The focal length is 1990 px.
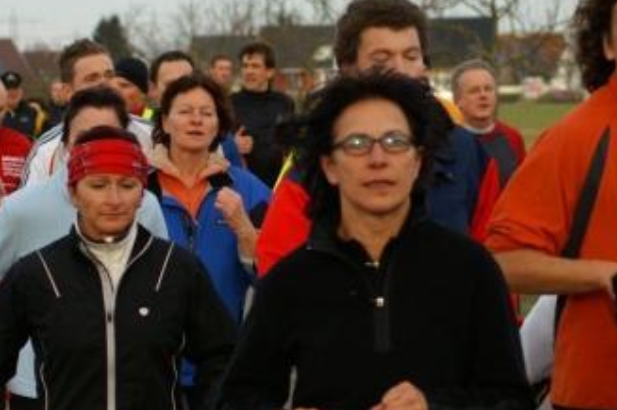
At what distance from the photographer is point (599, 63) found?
573cm

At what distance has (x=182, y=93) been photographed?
8064 mm

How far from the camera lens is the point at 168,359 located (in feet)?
19.1

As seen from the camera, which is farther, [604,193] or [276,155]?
[276,155]

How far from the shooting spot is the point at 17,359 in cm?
608

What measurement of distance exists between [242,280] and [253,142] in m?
6.42

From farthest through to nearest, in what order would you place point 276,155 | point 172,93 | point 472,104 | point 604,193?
1. point 276,155
2. point 472,104
3. point 172,93
4. point 604,193

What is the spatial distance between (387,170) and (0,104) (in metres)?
7.19

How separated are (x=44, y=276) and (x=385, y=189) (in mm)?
1458

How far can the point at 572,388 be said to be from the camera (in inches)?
213

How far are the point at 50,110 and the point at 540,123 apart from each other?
139 ft

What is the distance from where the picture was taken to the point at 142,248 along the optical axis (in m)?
5.88

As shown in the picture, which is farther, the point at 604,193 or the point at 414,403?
the point at 604,193

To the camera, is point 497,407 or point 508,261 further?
point 508,261

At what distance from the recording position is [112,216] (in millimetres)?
5818

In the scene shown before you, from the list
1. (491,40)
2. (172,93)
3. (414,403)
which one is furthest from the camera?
(491,40)

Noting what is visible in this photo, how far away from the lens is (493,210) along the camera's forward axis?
19.1ft

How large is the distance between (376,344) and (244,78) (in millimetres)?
9988

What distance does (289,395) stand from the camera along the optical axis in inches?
188

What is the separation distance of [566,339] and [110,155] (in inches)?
57.7

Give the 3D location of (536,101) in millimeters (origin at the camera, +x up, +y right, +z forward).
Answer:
(4160, 9146, 79587)

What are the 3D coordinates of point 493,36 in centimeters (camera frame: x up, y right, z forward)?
(248, 273, 2934)

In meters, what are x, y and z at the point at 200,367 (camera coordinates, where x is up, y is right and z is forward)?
(-0.48, -0.32, 5.90)
